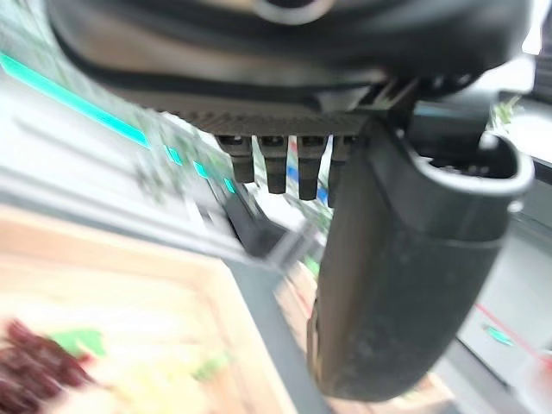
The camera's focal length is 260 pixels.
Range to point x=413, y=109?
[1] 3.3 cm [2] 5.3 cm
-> 2
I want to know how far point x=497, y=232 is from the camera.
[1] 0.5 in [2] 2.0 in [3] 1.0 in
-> 2
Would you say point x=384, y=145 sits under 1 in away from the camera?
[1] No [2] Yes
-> 1
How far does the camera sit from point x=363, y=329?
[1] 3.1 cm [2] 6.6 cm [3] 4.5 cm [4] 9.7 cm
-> 2
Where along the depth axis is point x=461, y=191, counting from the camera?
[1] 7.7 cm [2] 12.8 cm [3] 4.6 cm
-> 3
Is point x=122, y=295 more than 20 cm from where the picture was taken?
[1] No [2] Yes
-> 2
